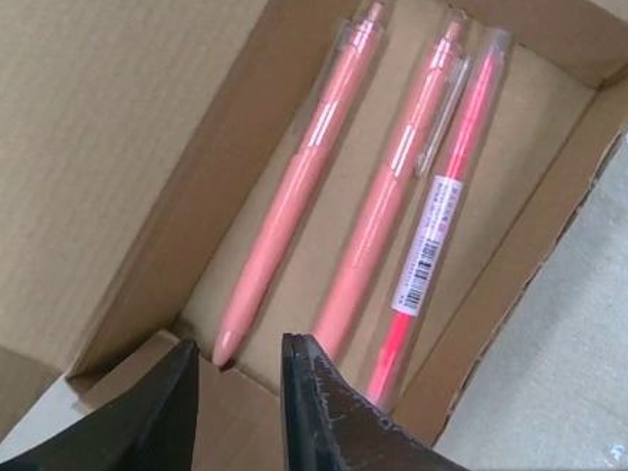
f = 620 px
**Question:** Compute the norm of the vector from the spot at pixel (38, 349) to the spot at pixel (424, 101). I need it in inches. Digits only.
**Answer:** 6.0

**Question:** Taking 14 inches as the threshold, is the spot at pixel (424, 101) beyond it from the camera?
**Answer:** no

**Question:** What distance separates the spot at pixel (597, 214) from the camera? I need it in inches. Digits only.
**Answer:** 8.5

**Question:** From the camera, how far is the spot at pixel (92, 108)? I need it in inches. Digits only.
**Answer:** 6.8

